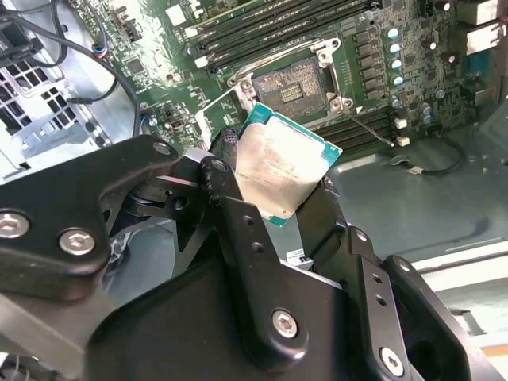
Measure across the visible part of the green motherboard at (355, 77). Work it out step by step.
Physical size ≈ 31.5 cm
Edge pixels: (128, 77), (486, 77)
Size in the image = 486 - 128 = 358 px
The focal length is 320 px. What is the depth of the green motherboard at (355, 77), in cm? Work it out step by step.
Depth = focal length · physical size / size in the image = 320 · 31.5 / 358 = 28.2 cm
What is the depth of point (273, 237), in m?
0.286
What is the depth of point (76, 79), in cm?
29.8
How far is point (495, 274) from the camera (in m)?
0.207
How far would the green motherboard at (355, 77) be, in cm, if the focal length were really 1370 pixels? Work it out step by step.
Depth = focal length · physical size / size in the image = 1370 · 31.5 / 358 = 120.5 cm
